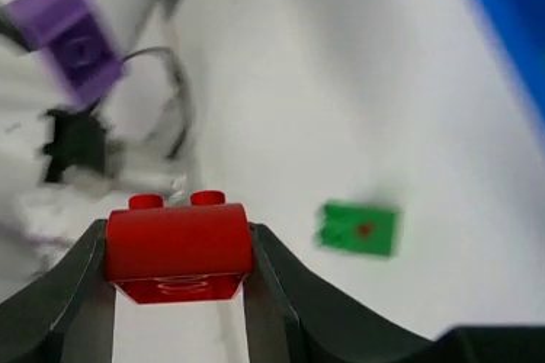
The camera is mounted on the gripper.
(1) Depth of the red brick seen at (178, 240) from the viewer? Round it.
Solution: The estimated depth of the red brick seen at (178, 240) from the camera is 5 in.
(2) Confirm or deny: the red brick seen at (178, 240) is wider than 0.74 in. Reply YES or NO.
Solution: YES.
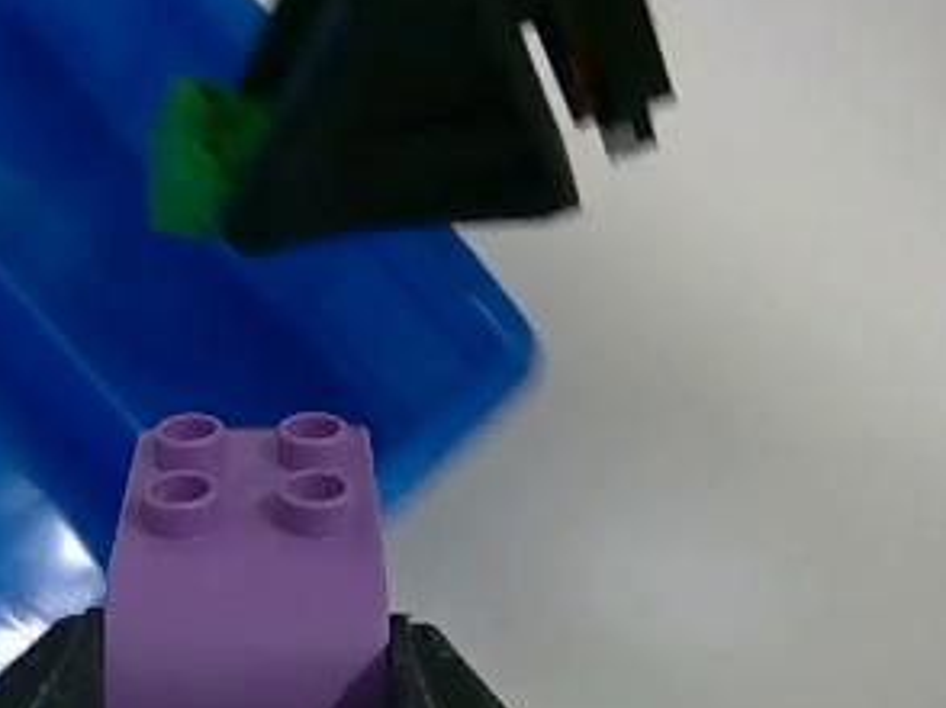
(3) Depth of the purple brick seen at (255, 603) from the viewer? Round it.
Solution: The estimated depth of the purple brick seen at (255, 603) from the camera is 5 in.
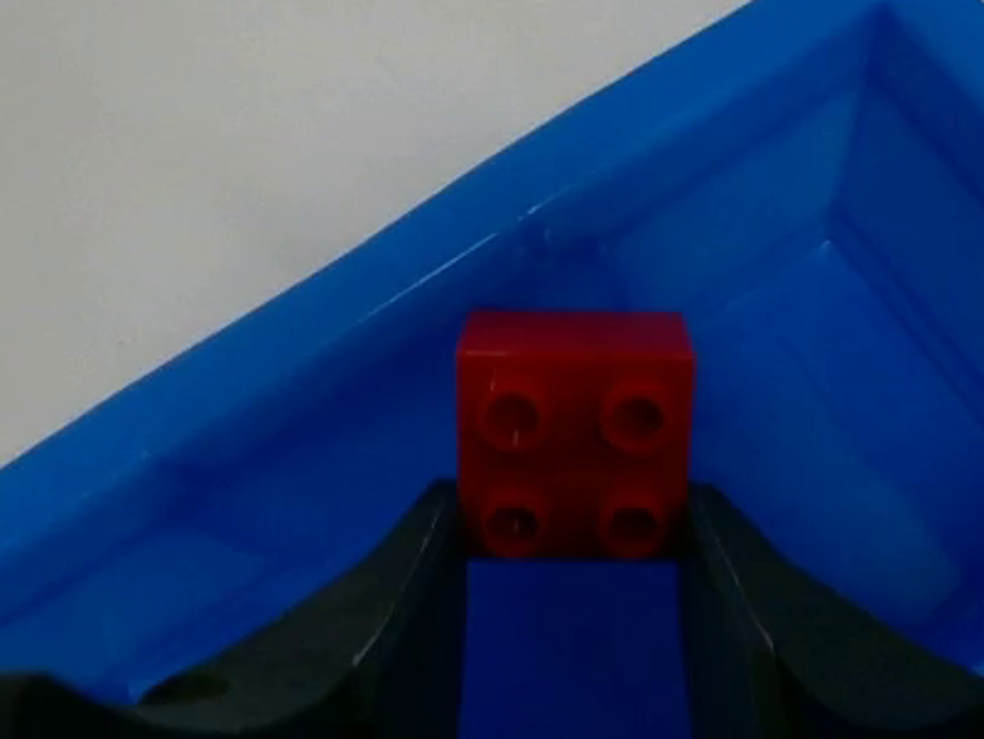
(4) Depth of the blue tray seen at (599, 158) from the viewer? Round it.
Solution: The estimated depth of the blue tray seen at (599, 158) from the camera is 5 in.
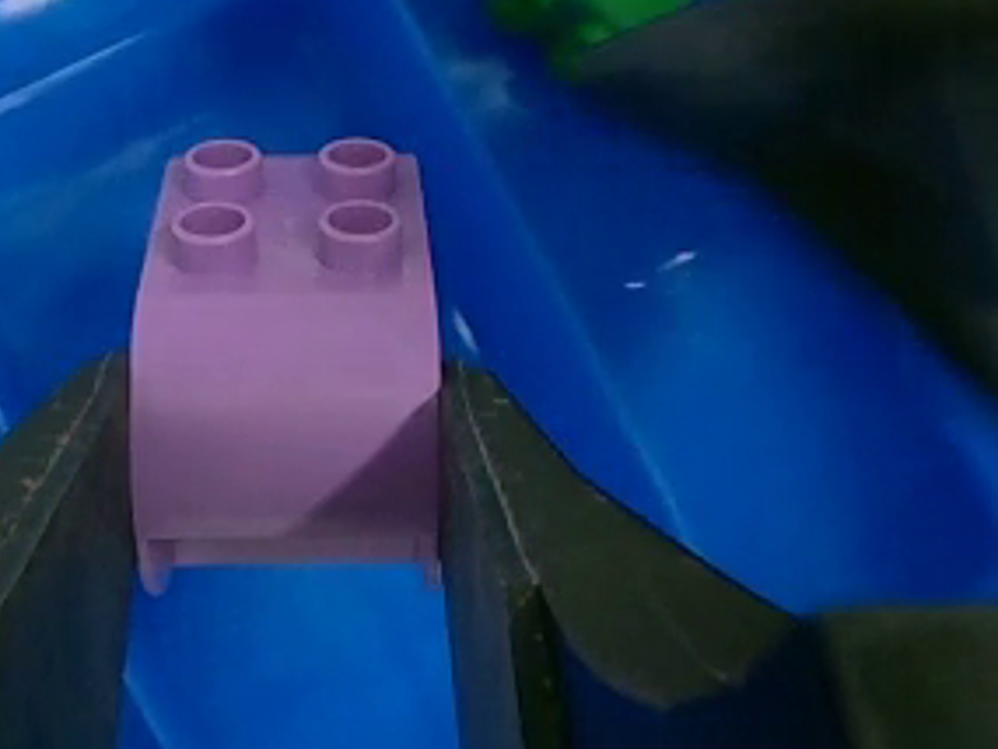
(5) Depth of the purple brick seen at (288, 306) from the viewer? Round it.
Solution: The estimated depth of the purple brick seen at (288, 306) from the camera is 6 in.
